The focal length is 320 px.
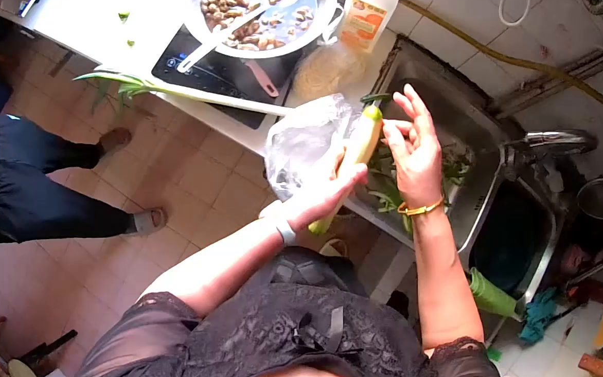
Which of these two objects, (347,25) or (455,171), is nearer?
(347,25)

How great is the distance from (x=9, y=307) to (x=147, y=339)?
2.113 meters

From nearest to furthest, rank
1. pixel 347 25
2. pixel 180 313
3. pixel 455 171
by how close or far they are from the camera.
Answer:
pixel 180 313 < pixel 347 25 < pixel 455 171

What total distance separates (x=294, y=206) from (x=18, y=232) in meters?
0.715

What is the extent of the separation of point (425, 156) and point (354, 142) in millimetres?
117

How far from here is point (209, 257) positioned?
0.404 meters

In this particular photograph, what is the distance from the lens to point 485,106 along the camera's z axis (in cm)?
71.8

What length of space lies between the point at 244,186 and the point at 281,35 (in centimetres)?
92.6

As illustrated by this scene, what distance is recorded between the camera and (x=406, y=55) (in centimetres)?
71.6

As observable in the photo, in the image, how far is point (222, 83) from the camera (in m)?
0.641

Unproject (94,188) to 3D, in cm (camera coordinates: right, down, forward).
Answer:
(-105.5, 0.5, 136.9)

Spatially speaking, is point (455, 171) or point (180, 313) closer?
point (180, 313)

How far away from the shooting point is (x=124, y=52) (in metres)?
0.645

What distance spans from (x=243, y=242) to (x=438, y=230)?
0.852 ft

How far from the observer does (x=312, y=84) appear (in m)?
0.656

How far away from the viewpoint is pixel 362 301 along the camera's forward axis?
0.353 m

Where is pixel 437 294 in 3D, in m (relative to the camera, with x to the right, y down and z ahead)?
(0.191, 0.142, 0.387)

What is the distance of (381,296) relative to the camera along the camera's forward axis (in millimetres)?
1189

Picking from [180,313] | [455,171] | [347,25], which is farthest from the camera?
[455,171]

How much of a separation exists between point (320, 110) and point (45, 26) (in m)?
0.909

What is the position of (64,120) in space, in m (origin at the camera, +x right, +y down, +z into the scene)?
(-1.328, -0.392, 1.387)

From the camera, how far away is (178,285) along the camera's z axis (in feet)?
1.234
